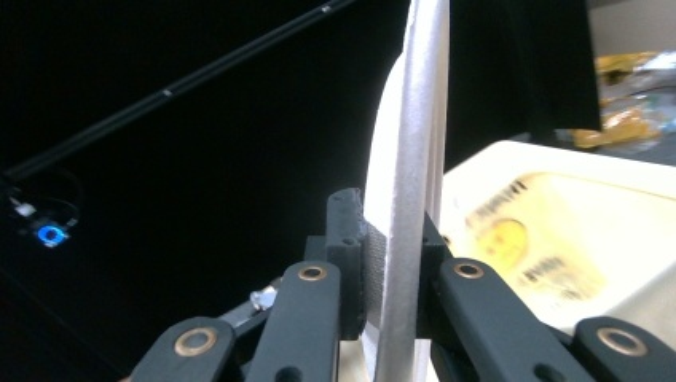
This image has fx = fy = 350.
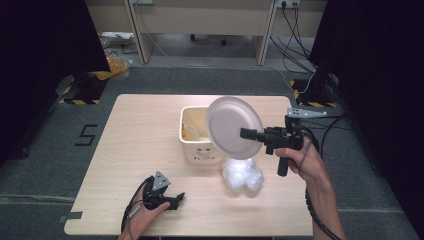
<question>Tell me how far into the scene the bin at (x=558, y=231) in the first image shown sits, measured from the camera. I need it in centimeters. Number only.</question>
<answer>35.8</answer>
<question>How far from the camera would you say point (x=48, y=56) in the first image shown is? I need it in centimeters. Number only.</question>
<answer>102.9</answer>
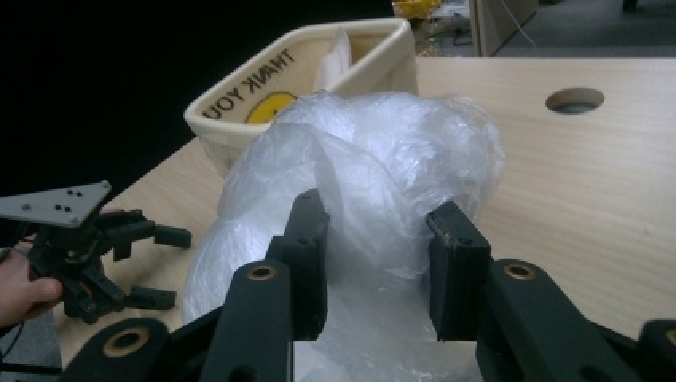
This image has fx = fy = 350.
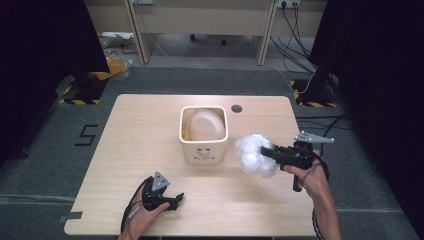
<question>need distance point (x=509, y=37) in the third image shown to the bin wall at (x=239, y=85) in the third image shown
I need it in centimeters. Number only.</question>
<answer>190.6</answer>
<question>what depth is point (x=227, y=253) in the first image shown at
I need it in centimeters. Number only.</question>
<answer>137.2</answer>
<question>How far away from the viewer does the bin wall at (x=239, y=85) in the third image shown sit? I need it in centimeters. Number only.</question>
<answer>33.0</answer>
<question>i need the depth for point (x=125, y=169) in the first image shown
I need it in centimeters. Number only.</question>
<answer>118.2</answer>
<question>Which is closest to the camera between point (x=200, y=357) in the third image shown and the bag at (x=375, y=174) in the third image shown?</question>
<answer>point (x=200, y=357) in the third image shown</answer>
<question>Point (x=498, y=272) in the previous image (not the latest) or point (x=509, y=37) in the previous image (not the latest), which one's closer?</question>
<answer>point (x=498, y=272) in the previous image (not the latest)</answer>
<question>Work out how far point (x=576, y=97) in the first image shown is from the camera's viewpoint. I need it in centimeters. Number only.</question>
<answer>137.3</answer>
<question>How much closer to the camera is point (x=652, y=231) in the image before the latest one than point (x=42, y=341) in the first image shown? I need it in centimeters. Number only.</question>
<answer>94.9</answer>
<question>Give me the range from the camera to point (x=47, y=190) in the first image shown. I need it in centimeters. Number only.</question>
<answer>113.4</answer>
